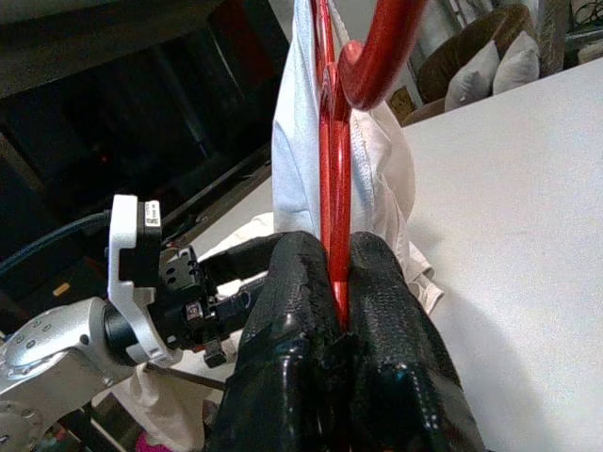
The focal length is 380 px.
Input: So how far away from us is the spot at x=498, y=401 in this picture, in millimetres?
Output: ~219 millimetres
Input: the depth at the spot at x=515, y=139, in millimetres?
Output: ~504 millimetres
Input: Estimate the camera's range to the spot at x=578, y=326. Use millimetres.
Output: ~233 millimetres
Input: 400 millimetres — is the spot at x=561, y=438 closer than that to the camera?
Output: yes
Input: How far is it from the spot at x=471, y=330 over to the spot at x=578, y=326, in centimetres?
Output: ~6 centimetres
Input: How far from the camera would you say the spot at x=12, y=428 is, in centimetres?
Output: ~22 centimetres
